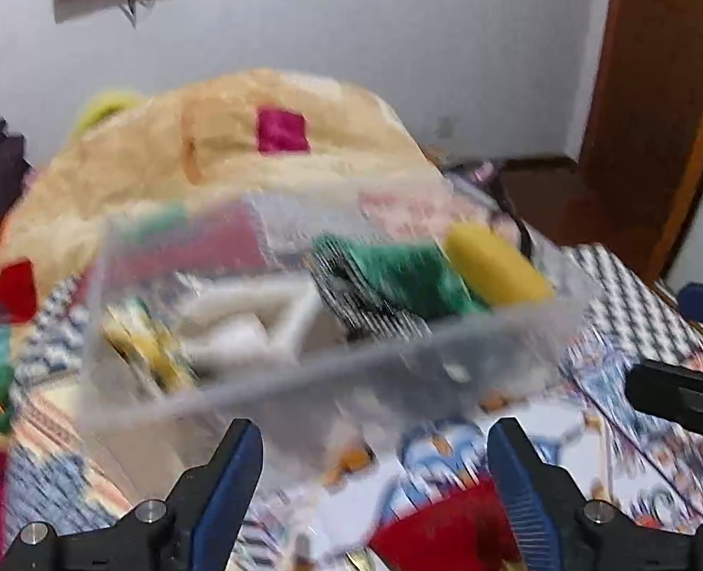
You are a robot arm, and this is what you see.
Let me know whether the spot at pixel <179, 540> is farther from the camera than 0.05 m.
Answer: Yes.
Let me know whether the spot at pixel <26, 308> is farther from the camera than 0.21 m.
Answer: Yes.
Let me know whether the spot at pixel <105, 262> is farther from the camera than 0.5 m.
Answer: No.
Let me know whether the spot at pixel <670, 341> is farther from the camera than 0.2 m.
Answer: Yes.
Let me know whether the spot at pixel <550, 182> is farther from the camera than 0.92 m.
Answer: Yes.
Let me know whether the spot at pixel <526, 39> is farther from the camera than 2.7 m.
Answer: No.
